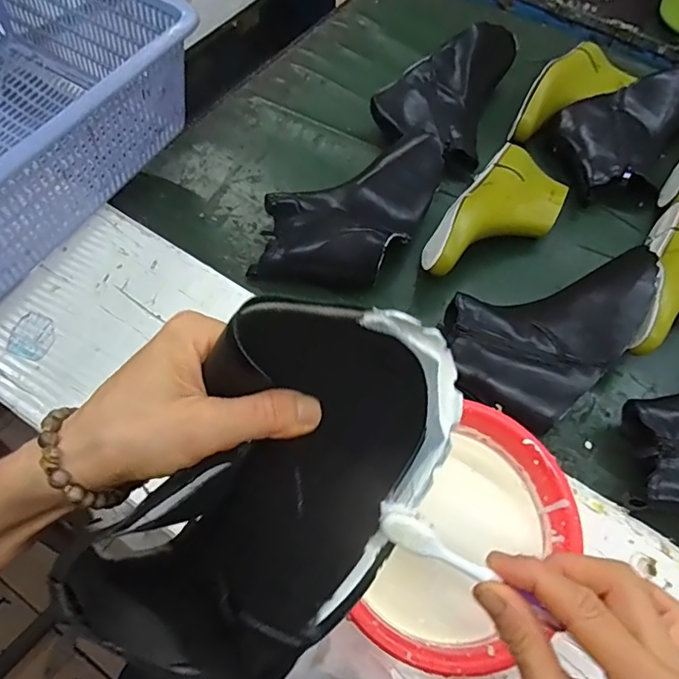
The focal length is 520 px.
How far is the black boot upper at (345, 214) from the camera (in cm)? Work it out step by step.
Opposite edges: (246, 273), (435, 192)
True size ~ 25.0 cm
Size in pixels = sqrt((435 - 246)**2 + (273 - 192)**2) = 206 px
Depth = focal length * true size / size in pixels = 520 * 25.0 / 206 = 63.1 cm
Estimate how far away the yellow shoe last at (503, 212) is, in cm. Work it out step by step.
Opposite edges: (530, 155), (426, 272)
True size ~ 18.9 cm
Size in pixels = sqrt((530 - 426)**2 + (272 - 155)**2) = 157 px
Depth = focal length * true size / size in pixels = 520 * 18.9 / 157 = 62.6 cm
